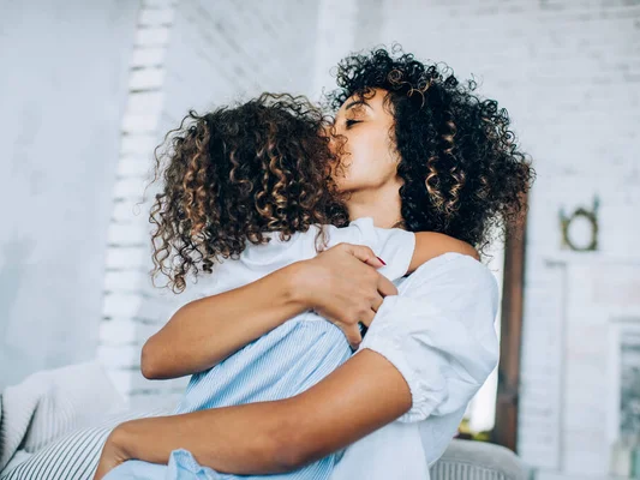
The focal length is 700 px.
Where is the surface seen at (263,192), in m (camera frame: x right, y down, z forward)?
(-0.10, -0.08, 1.21)

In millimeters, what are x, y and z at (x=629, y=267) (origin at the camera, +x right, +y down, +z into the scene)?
(2154, 188, 4903)

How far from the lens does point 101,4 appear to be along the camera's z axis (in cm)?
271

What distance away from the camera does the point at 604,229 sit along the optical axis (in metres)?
4.98

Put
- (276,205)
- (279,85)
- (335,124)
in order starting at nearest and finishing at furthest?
(276,205)
(335,124)
(279,85)

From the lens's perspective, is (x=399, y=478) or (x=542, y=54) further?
(x=542, y=54)

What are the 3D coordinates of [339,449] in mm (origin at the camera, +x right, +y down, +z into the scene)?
(27, 299, 1002)

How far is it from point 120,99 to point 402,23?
3240 mm

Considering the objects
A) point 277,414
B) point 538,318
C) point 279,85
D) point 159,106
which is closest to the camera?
point 277,414

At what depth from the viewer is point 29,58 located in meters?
2.29

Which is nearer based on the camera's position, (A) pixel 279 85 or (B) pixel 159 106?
(B) pixel 159 106

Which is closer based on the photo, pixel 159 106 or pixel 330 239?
pixel 330 239

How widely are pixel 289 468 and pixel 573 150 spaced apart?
181 inches

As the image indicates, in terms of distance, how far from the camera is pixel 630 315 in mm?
4899

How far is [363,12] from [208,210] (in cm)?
416

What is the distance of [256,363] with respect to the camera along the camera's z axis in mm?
1090

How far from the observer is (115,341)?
2.76 metres

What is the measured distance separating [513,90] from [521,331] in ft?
5.83

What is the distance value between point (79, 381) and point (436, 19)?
14.2ft

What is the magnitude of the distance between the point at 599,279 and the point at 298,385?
439 cm

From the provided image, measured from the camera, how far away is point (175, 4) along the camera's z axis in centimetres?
294

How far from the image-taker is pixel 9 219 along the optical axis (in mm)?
2220

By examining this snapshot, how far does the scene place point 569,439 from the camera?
4804 millimetres
